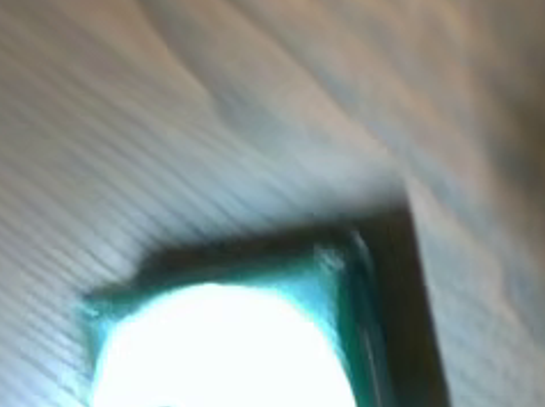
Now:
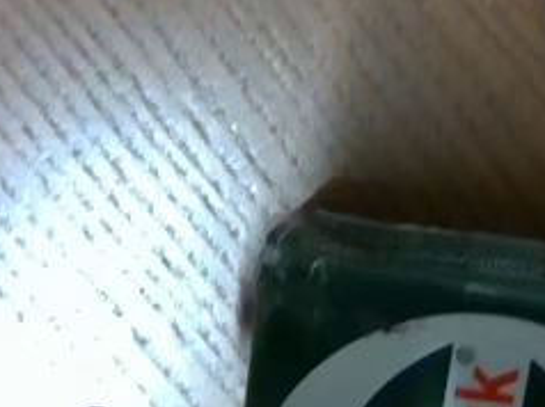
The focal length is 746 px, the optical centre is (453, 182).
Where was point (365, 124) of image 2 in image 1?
[148, 216]
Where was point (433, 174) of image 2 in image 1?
[197, 233]
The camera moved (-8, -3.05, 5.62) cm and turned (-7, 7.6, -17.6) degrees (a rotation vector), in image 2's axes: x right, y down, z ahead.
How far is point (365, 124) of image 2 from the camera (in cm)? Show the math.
In image 1: (148, 216)
Lens distortion: small
Without the rotation = (148, 216) rotated by (7, -7.6, 17.6) degrees = (42, 8)
Shift in x = 42 - 365 = -323 px
Pixels from centre = 42 - 453 = -411 px
Depth = (focal length × move right - pixels from centre × move ahead) / shift = (746 × (-8) - (-411) × 5.62) / (-323) = (-5968 - (-2309.82)) / (-323) = -3658.18 / (-323) = 11.3 cm
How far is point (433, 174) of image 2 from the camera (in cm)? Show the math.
In image 1: (197, 233)
Lens distortion: small
Without the rotation = (197, 233) rotated by (7, -7.6, 17.6) degrees = (91, 43)
Shift in x = 91 - 433 = -342 px
Pixels from centre = 91 - 453 = -362 px
Depth = (focal length × move right - pixels from centre × move ahead) / shift = (746 × (-8) - (-362) × 5.62) / (-342) = (-5968 - (-2034.44)) / (-342) = -3933.56 / (-342) = 11.5 cm
